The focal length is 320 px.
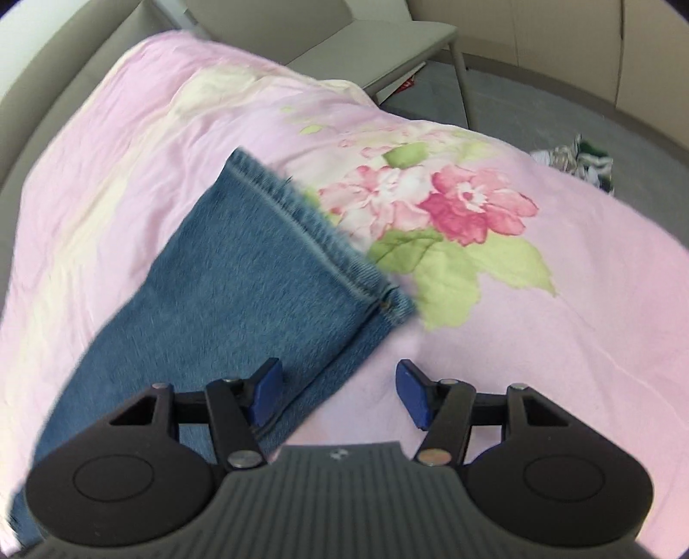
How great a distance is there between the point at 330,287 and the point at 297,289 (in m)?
0.03

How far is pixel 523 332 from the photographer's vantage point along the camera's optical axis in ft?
0.38

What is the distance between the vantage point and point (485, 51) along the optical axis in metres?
1.00

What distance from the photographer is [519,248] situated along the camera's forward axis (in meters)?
0.14

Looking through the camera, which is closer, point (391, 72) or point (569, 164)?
point (391, 72)

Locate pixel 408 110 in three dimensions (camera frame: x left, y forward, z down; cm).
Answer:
(-29.9, 119.7, -75.8)

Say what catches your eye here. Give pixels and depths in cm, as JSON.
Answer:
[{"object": "grey floor", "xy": [538, 99], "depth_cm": 94.0}, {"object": "grey bench", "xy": [387, 39], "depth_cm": 63.5}, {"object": "bedspread", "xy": [581, 301], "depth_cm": 11.8}]

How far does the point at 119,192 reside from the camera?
17.81 inches

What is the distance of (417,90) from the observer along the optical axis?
1.24m

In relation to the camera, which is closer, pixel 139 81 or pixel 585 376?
pixel 585 376

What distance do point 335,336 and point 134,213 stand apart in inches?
13.43

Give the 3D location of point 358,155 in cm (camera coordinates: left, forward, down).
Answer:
(-1.6, 23.9, -10.4)

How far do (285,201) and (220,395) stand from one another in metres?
0.16

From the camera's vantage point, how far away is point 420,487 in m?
0.05

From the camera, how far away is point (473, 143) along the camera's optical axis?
0.21 meters

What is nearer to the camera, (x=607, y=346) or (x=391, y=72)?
(x=607, y=346)

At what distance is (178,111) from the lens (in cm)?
41.0

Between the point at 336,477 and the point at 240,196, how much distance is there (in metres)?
0.22
